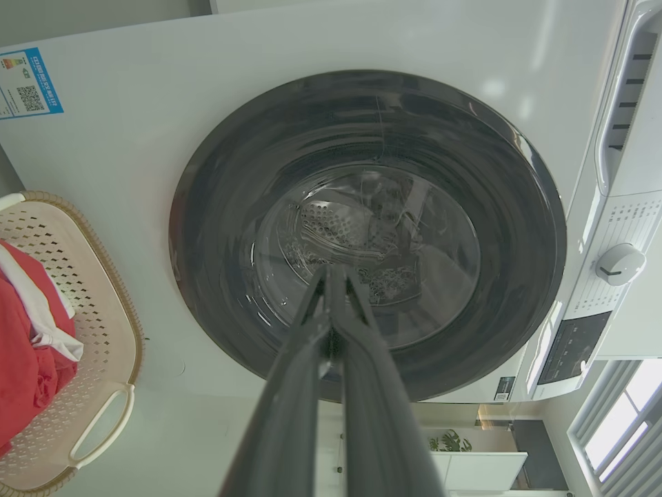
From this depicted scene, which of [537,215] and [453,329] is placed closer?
[537,215]

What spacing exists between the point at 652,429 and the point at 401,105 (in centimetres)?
253.4

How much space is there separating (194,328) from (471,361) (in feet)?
1.358

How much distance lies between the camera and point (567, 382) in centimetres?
55.2

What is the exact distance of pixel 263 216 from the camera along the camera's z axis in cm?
40.0

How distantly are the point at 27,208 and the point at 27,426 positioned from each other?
0.265m

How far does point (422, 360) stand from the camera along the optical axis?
0.492m

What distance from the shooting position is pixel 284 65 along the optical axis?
1.029 ft

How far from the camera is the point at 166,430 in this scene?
730mm

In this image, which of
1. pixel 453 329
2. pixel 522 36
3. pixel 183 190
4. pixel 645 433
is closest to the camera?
pixel 522 36

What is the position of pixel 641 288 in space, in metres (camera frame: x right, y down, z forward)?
(0.408, 0.053, 0.431)

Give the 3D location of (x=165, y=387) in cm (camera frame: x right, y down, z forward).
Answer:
(-31.7, 26.7, 63.2)

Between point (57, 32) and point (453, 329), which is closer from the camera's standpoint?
point (57, 32)

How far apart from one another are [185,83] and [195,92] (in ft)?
0.039

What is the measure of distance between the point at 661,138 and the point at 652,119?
0.090 feet

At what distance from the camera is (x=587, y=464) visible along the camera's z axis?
2306mm

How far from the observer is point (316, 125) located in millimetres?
328

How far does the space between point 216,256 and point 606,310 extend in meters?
0.529

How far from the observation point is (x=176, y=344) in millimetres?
550

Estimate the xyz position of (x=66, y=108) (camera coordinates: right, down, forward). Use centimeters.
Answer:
(-28.0, -14.9, 35.4)

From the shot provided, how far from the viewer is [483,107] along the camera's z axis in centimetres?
29.4

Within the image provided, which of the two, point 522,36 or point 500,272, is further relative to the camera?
point 500,272

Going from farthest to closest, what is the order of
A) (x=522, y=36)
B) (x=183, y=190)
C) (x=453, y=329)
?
(x=453, y=329) > (x=183, y=190) > (x=522, y=36)
